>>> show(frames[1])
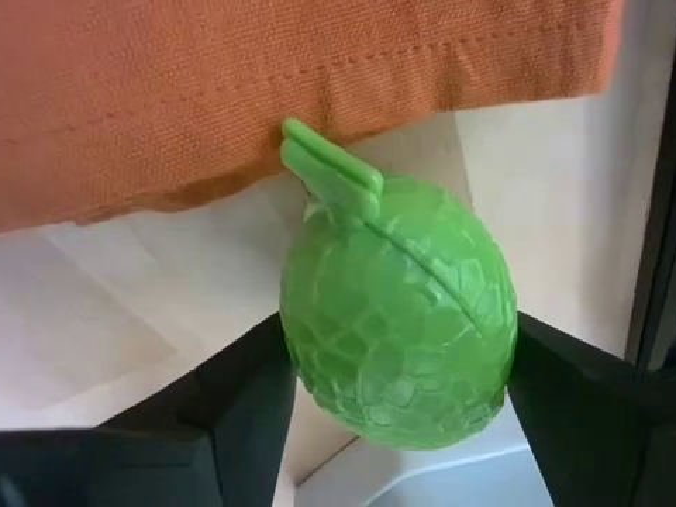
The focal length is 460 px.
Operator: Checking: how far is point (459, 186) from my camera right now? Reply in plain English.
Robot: Approximately 0.114 meters.
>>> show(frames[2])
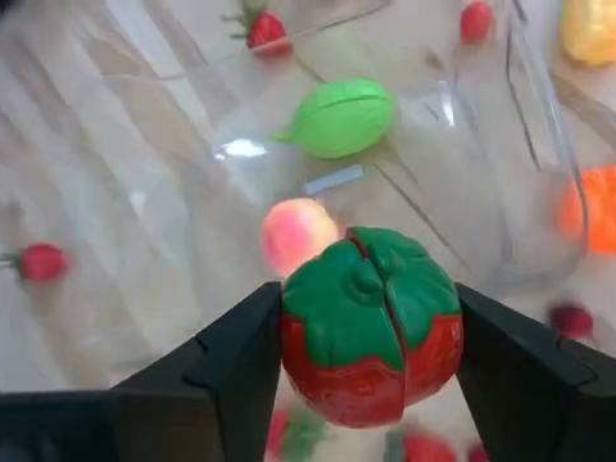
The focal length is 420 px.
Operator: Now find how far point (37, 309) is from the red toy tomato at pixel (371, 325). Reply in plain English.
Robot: It comes to 0.376 meters.
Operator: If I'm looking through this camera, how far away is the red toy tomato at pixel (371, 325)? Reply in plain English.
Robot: It's about 0.083 meters away.
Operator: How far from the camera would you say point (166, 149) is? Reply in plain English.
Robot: Its depth is about 0.357 meters.
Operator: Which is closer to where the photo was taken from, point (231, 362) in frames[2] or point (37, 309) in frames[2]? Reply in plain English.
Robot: The nearer one is point (231, 362) in frames[2].
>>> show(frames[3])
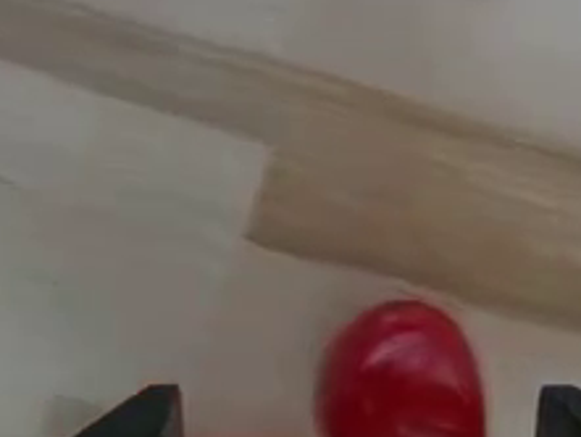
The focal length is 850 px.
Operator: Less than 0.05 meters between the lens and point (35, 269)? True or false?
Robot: False.
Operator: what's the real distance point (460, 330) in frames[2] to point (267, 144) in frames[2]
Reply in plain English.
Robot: About 0.265 meters apart.
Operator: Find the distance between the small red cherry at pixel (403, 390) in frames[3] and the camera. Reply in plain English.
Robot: The depth is 0.106 meters.
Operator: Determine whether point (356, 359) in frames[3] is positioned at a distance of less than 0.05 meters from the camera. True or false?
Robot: False.
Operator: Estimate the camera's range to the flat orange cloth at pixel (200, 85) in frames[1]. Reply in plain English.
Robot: About 0.069 meters.
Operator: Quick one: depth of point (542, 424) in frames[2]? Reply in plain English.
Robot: Roughly 0.064 meters.
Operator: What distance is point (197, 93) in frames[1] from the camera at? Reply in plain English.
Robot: The depth is 0.070 meters.
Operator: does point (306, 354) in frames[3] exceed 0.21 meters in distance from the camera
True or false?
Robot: False.
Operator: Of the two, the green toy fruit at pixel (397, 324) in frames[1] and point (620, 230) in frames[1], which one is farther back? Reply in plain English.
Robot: Point (620, 230) in frames[1] is more distant.
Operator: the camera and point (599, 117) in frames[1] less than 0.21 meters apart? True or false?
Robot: True.
